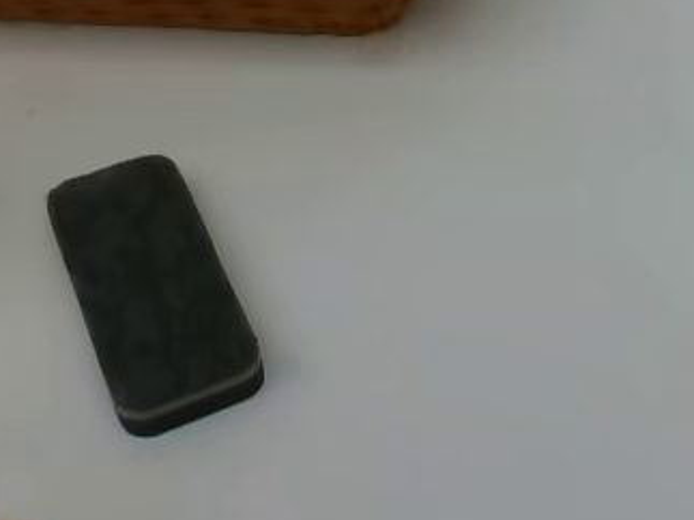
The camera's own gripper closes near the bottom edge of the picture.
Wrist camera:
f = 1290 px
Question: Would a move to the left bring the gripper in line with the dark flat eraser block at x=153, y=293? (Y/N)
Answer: Y.

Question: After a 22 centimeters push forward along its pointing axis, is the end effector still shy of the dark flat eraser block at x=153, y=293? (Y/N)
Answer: Y.

